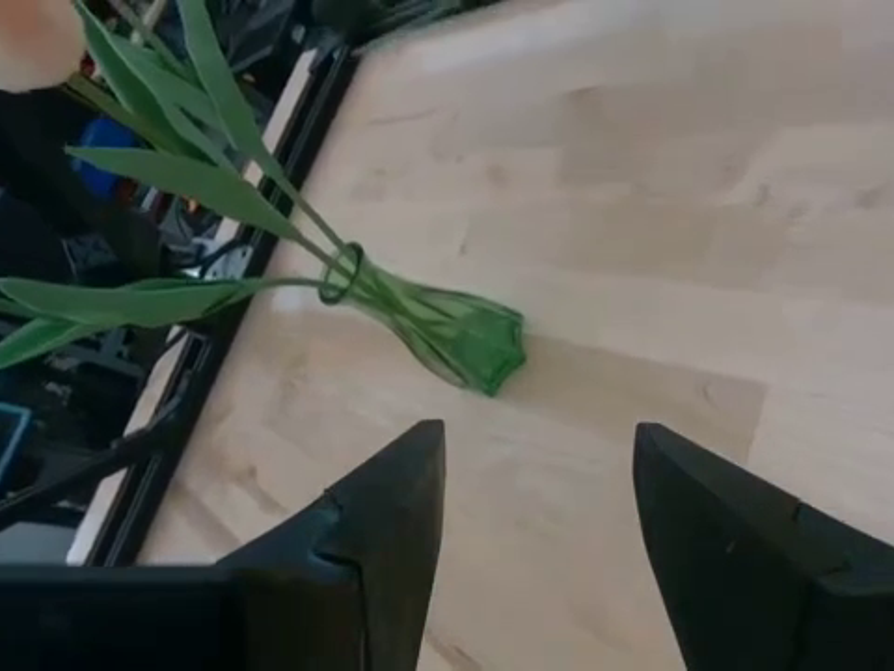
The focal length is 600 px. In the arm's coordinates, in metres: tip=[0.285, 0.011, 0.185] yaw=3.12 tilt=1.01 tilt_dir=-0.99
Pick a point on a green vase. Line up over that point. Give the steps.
Green vase: at (446, 340)
Going straight down, the gripper lands at: (835, 530)
Gap right in the image: about -0.174 m
Gap up in the image: about 0.115 m
Image right, in the arm's axes = (cos(yaw), sin(yaw)) = (cos(3.12), sin(3.12)) = (-1.000, 0.022)
Image up, in the arm's axes = (-sin(yaw), cos(yaw)) = (-0.022, -1.000)
Move = gap right * image right + gap up * image up = -0.174 * (-1.000, 0.022) + 0.115 * (-0.022, -1.000) = (0.171, -0.119) m
New position = tip + move = (0.285, 0.011) + (0.171, -0.119) = (0.456, -0.108) m
Length of the move = sqrt(0.171^2 + (-0.119)^2) = 0.208 m
Already lined up (within 0.02 m)? 0.208 >= 0.02, so no
